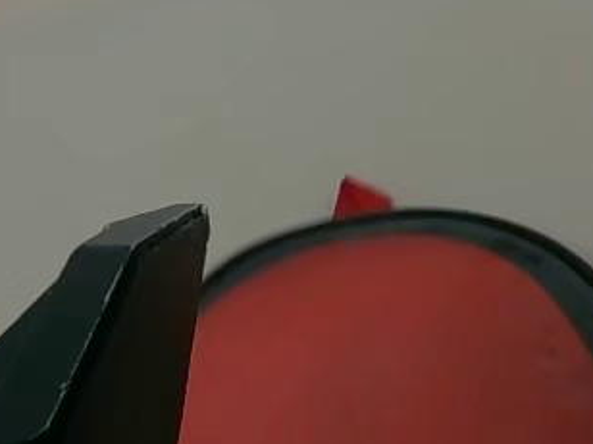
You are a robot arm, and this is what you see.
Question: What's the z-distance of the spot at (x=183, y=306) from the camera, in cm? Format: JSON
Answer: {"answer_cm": 9.3}

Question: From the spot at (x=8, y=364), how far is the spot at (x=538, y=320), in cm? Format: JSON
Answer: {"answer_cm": 13.8}

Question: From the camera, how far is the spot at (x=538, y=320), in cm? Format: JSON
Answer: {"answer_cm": 17.7}

